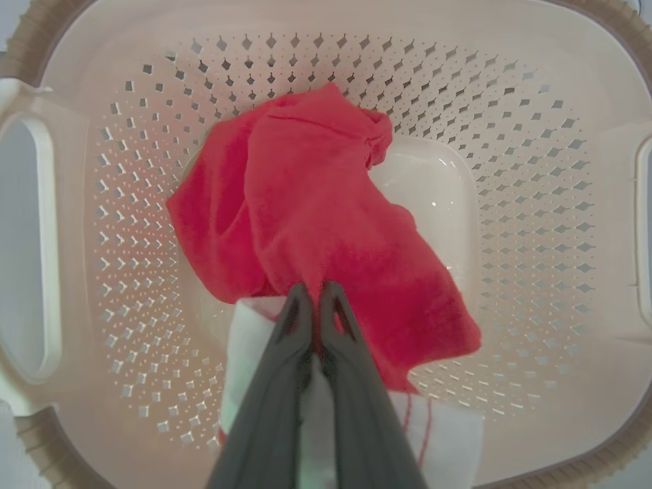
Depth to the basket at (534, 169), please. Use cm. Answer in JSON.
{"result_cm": 19.3}

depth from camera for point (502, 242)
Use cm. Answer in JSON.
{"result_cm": 21.0}

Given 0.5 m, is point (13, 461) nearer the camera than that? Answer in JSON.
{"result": true}

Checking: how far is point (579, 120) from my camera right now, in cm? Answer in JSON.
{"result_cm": 16.9}

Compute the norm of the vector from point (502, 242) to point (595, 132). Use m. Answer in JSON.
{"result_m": 0.074}

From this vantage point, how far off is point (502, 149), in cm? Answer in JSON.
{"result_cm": 20.6}

